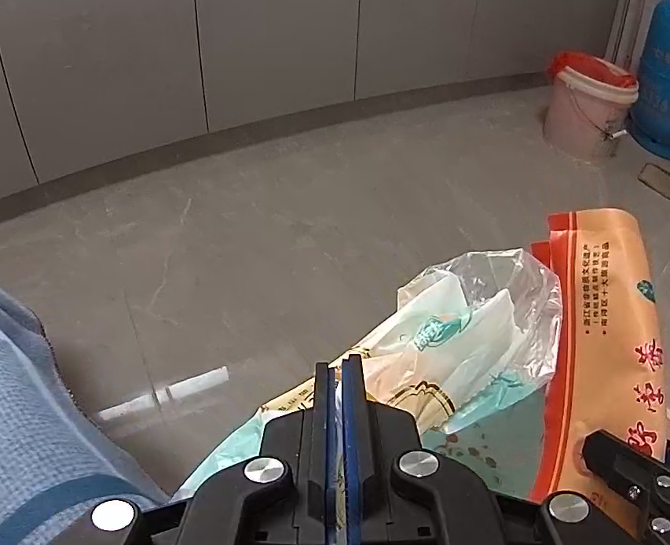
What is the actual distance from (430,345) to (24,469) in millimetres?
144

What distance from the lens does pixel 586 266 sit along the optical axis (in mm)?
188

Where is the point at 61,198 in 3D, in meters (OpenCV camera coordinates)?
(-0.646, -0.169, 1.008)

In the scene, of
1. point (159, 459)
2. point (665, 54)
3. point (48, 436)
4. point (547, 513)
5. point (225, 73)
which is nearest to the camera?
point (547, 513)

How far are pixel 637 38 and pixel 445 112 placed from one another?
2.981 feet

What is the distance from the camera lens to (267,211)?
102.5 cm

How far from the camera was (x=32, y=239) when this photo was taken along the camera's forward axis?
36.84 inches

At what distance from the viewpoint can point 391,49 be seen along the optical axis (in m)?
1.180

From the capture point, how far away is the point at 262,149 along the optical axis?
119.5 cm

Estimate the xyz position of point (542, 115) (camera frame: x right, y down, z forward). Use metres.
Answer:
(0.683, -0.507, 1.431)

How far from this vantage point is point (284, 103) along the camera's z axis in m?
1.144

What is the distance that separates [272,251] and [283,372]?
27.9 centimetres

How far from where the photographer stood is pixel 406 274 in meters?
0.911

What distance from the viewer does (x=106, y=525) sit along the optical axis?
0.202ft

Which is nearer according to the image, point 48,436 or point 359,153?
point 48,436

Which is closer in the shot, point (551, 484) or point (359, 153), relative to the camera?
point (551, 484)

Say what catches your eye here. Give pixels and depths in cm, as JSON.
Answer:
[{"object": "orange bag", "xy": [611, 326], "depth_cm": 17.4}, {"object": "pink bucket", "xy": [583, 106], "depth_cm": 112.0}]

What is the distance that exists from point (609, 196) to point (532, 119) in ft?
1.350
